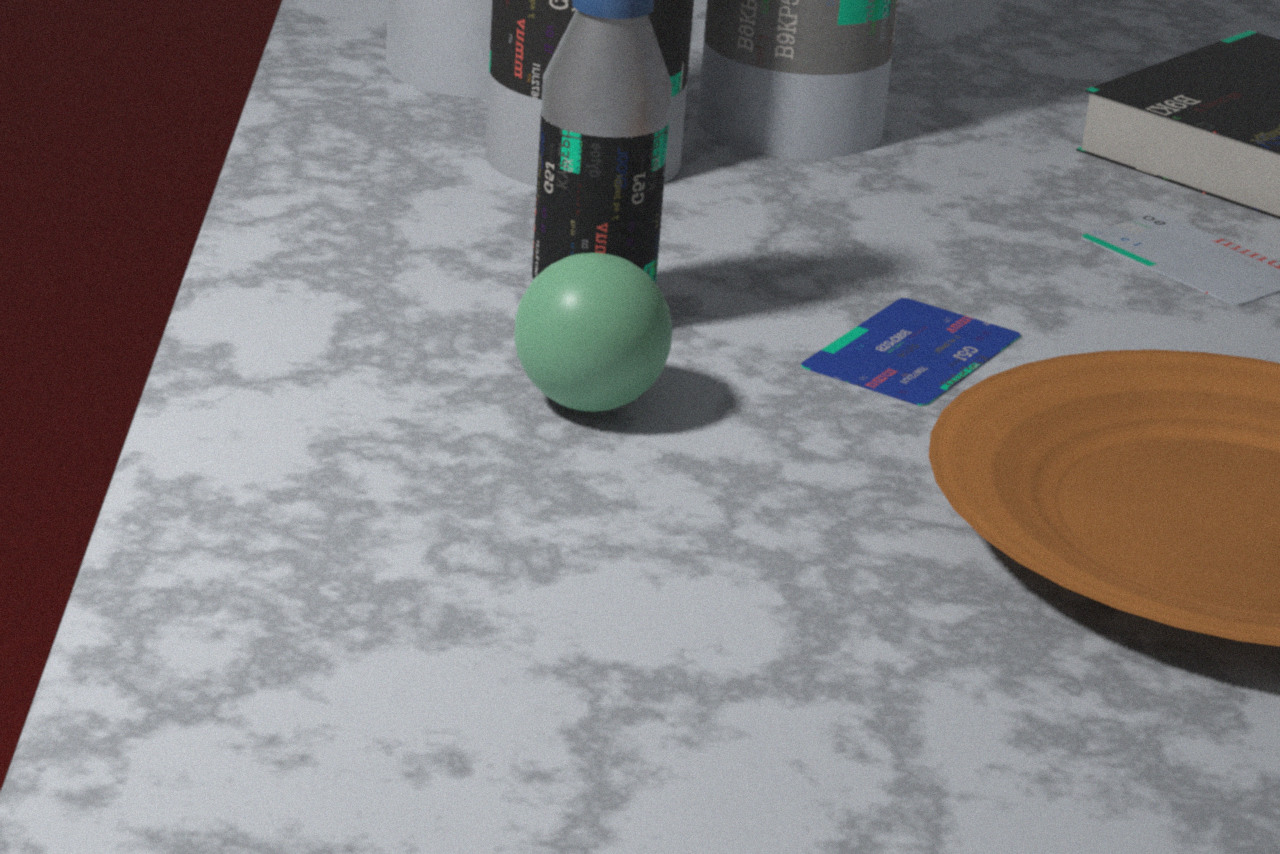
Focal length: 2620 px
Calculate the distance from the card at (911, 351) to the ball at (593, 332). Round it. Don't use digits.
six inches
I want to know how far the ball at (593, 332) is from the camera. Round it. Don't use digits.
thirty-six inches
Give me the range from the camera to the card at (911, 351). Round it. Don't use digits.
forty inches
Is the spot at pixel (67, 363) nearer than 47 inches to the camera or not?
no
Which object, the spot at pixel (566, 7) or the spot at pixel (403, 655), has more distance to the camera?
the spot at pixel (566, 7)
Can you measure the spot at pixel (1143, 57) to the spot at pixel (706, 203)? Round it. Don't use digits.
fourteen inches
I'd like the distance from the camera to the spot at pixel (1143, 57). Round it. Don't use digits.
fifty-four inches
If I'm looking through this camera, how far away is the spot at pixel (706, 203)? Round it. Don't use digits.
forty-five inches
